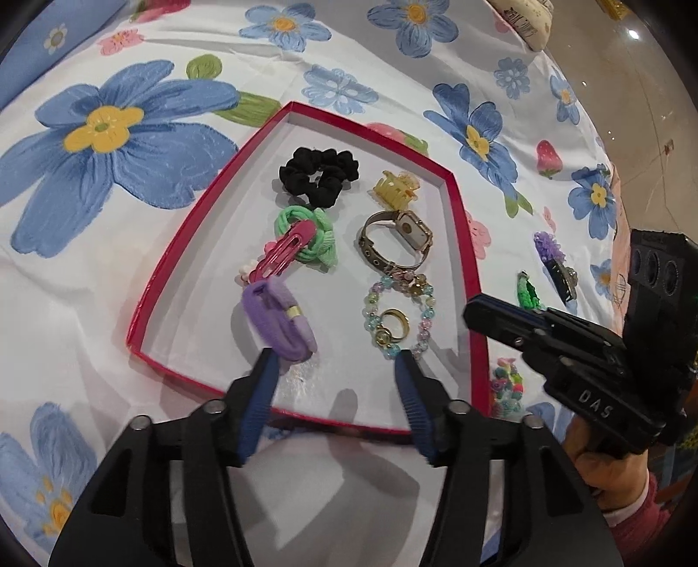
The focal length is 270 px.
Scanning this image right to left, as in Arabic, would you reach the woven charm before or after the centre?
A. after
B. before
B
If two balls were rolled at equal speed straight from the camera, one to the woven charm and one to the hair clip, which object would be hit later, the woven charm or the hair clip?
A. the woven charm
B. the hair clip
A
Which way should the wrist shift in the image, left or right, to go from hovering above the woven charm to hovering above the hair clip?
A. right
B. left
B
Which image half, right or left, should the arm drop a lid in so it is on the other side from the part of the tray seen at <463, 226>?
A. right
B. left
B
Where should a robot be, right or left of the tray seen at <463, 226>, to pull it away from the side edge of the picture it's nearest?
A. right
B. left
B
